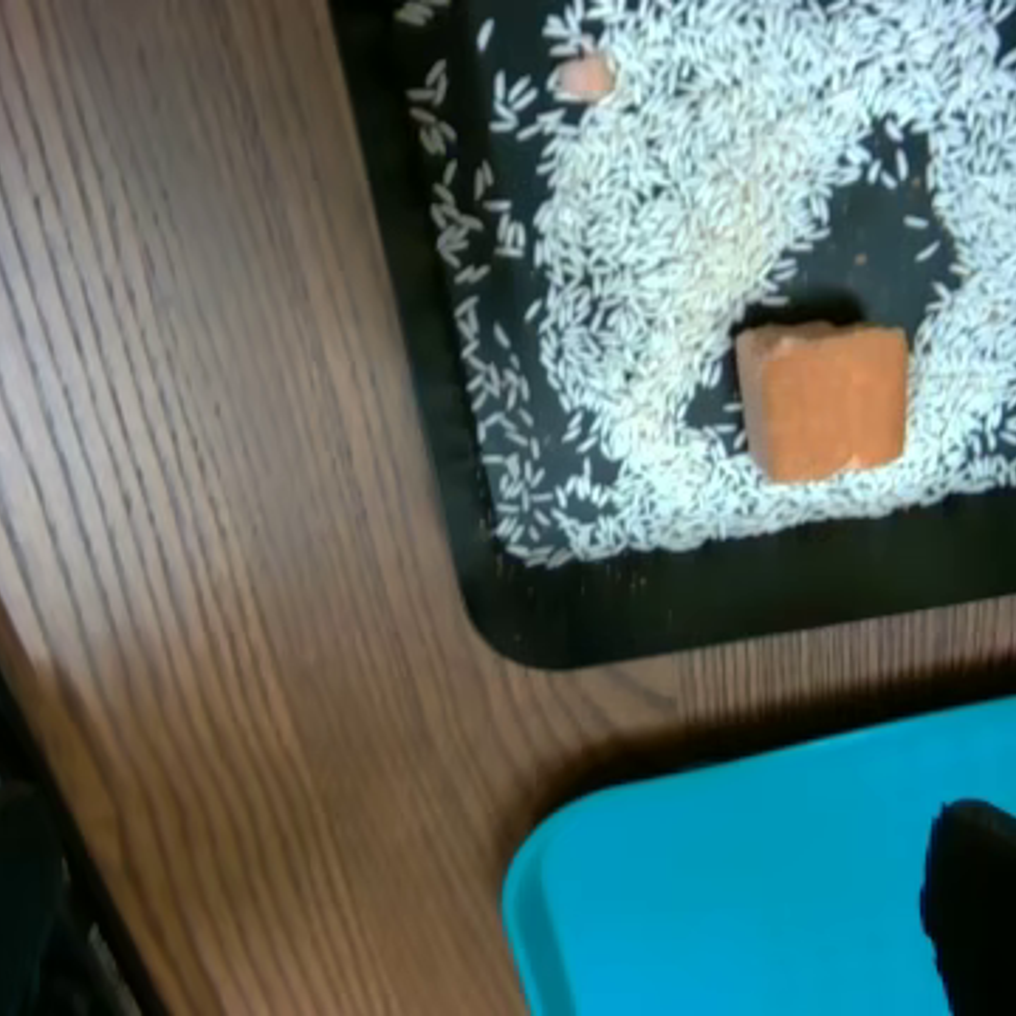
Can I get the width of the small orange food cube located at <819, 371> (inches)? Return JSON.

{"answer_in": 1.5}

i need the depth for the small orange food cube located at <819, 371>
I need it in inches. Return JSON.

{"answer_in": 8.7}

